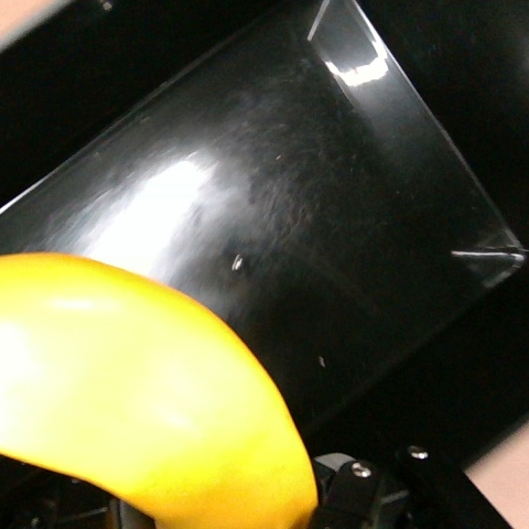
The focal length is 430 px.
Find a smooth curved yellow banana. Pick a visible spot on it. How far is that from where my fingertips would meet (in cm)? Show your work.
Where the fingertips would meet: pixel (235, 430), depth ≈ 16.4 cm
Smooth curved yellow banana: pixel (116, 387), depth ≈ 7.5 cm
Forward = object depth - fingertip depth = 7.5 - 16.4 = -8.9 cm
Right of the fingertips ≈ -1.5 cm
Down from the fingertips ≈ -4.1 cm
Straight-line distance = √(forward² + right² + down²) = √((-8.9)² + (-1.5)² + (-4.1)²) = 9.9 cm
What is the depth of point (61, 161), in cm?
24.3
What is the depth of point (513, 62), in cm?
19.0
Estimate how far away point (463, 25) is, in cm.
20.0
